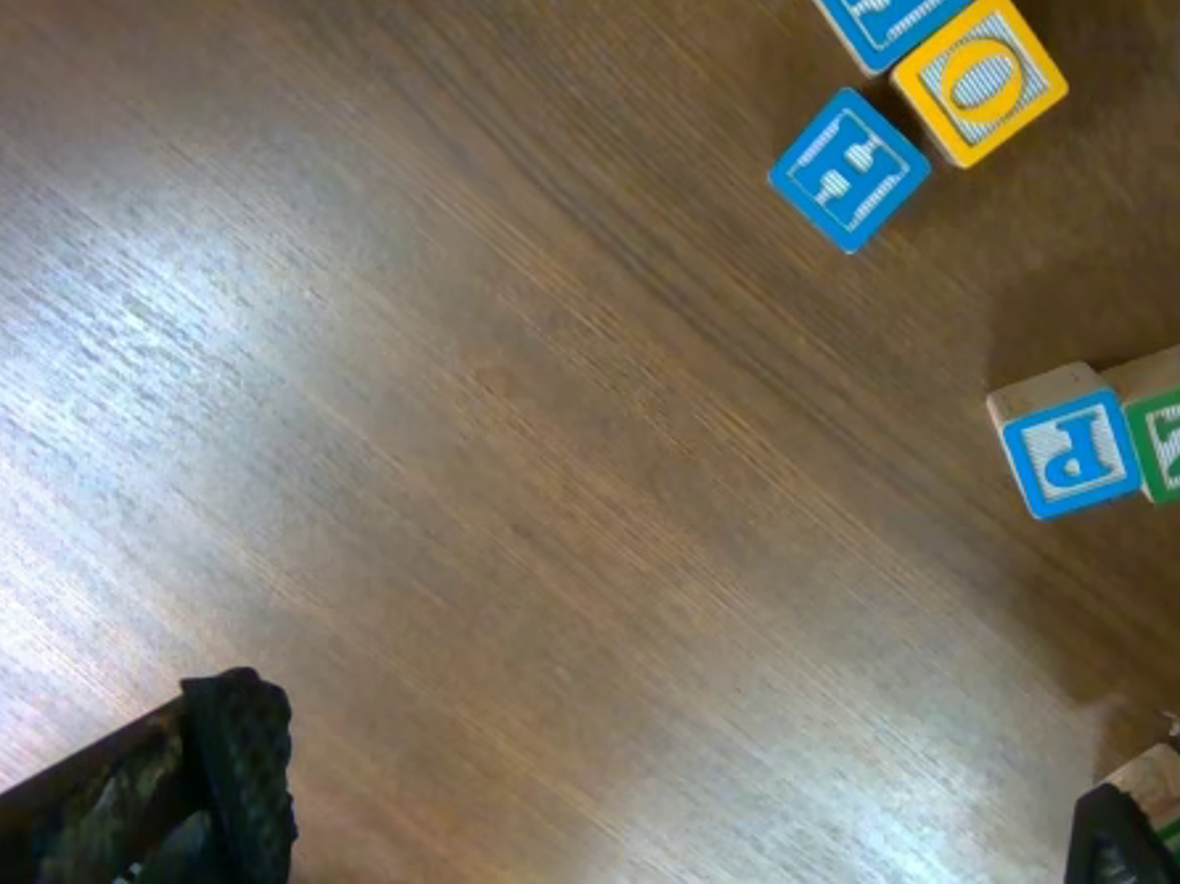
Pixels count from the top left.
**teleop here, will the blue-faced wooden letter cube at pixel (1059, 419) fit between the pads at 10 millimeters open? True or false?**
False.

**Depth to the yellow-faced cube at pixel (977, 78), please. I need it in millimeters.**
~205 millimeters.

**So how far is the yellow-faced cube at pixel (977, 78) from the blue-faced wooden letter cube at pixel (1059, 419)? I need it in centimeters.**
~8.9 centimeters.

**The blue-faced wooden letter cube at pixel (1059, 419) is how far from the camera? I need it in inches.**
~8.8 inches.

